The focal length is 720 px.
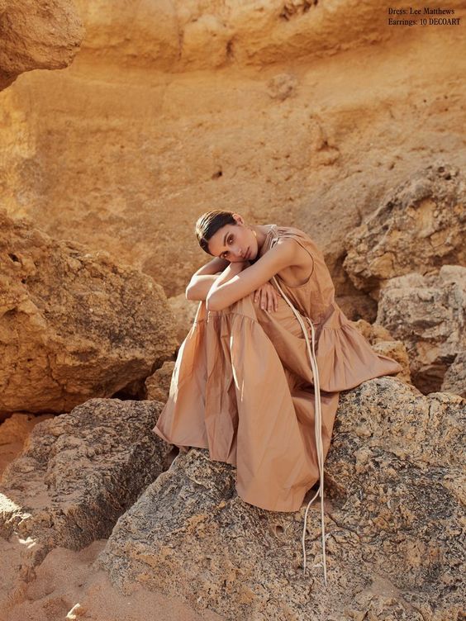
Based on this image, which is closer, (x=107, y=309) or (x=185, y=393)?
(x=185, y=393)

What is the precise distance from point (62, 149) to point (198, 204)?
5.30ft

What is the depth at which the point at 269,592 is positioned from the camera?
2684 mm

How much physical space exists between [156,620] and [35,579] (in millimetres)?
578

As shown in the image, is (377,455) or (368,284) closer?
(377,455)

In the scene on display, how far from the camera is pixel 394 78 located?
7332 millimetres

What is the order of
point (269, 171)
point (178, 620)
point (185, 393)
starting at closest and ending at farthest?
point (178, 620), point (185, 393), point (269, 171)

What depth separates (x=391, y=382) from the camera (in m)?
3.17

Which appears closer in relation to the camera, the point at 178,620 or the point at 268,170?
the point at 178,620

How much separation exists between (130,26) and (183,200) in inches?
78.2

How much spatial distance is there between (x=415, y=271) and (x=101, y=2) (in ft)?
14.5

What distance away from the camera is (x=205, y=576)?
2.74 meters

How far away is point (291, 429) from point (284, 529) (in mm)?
397

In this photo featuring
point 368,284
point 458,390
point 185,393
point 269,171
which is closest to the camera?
point 185,393

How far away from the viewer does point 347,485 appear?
9.68 ft

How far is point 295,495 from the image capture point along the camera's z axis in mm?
2887

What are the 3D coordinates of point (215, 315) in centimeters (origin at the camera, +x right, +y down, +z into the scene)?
(-8, 2, 318)

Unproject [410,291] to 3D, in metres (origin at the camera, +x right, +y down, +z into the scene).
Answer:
(1.30, -0.14, 5.27)

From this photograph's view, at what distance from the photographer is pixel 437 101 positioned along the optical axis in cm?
710

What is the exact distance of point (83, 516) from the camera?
126 inches

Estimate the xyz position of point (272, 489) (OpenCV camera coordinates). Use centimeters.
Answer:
(15, 70, 283)

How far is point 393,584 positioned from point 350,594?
0.17m

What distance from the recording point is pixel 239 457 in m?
2.89
